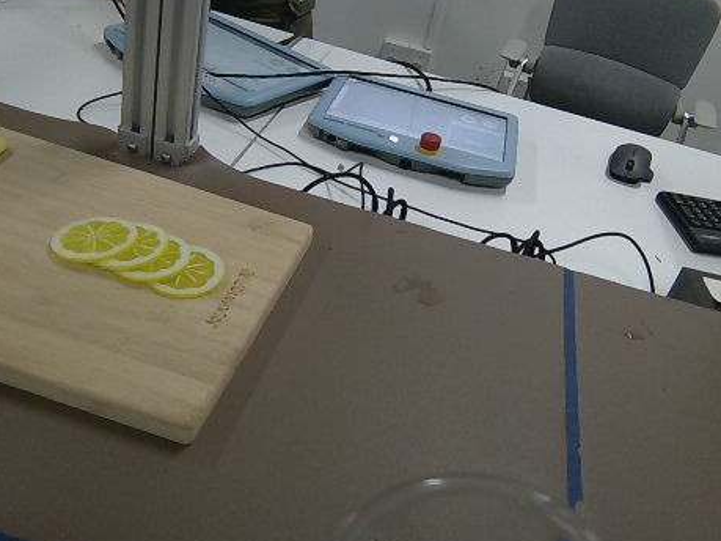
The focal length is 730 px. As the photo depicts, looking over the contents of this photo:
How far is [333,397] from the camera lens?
49.4 cm

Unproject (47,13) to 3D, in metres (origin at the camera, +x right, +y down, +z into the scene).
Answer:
(-0.497, -0.410, 1.164)

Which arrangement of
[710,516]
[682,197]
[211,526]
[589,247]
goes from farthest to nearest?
1. [682,197]
2. [589,247]
3. [710,516]
4. [211,526]

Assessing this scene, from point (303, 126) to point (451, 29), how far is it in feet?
5.339

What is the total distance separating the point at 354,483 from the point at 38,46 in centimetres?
89.7

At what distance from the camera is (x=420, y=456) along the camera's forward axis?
46.8 cm

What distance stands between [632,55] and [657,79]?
96 millimetres

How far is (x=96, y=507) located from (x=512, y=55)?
181.9 centimetres

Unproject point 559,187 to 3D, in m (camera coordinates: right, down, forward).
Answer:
(0.290, -0.120, 1.039)

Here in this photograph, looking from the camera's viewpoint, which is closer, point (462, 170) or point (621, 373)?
point (621, 373)

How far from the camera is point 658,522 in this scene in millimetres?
461

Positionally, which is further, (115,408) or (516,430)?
(516,430)

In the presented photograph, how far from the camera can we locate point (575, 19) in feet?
6.485

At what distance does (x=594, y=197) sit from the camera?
103.3 centimetres

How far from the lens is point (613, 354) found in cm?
58.8

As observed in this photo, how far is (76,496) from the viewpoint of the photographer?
402 millimetres

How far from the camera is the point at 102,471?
0.417 metres

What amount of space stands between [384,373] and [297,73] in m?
0.691

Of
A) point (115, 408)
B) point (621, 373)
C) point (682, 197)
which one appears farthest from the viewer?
point (682, 197)

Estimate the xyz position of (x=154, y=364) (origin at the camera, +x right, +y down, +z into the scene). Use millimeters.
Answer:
(-127, 58, 462)

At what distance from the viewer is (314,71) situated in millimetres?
1090

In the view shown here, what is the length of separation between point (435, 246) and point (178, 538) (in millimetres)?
355

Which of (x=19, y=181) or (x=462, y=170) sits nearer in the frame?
(x=19, y=181)
